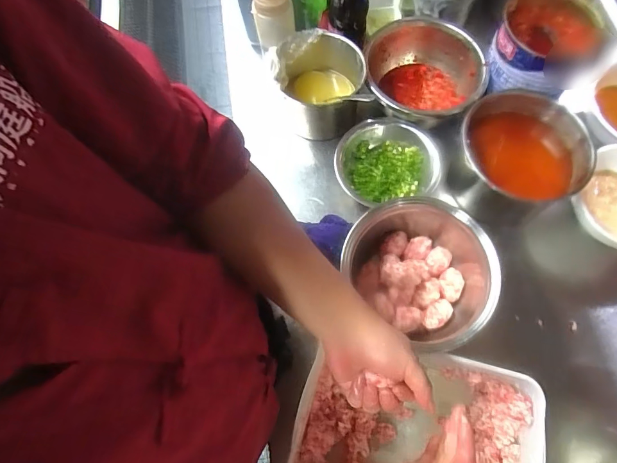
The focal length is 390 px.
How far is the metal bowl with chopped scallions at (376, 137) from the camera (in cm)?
66.0
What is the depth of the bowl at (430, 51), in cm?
70.6
